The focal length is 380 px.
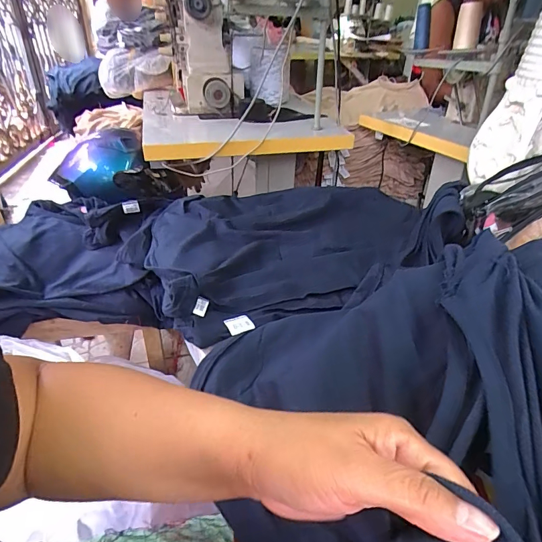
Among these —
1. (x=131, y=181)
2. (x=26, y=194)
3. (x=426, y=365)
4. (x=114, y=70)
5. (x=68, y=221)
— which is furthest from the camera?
(x=26, y=194)

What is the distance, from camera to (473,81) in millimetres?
1064

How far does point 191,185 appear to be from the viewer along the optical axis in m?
1.348

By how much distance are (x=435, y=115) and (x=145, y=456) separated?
4.745ft

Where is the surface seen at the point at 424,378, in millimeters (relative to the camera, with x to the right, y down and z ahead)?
(129, 90, 315)

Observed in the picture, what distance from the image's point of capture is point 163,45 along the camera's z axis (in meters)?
1.050

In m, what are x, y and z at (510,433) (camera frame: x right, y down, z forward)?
(0.143, 0.097, 0.222)

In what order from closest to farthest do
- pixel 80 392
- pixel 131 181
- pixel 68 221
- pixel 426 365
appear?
pixel 80 392
pixel 426 365
pixel 68 221
pixel 131 181

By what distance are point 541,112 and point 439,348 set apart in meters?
0.532

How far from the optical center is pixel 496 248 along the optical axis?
1.170 feet

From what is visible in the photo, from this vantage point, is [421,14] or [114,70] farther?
[114,70]

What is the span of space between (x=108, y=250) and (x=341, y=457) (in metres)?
0.790

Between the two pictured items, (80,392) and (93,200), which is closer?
(80,392)

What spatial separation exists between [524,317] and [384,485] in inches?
8.14

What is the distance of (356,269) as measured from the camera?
614 millimetres

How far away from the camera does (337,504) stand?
160 mm

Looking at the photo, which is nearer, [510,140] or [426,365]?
[426,365]

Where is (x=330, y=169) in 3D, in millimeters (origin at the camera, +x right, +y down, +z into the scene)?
(213, -364, 1345)

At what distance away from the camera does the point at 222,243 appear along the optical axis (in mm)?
673

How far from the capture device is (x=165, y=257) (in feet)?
2.188

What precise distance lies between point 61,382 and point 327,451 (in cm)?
19.8

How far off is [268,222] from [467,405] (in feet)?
1.814

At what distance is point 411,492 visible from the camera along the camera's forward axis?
149 millimetres
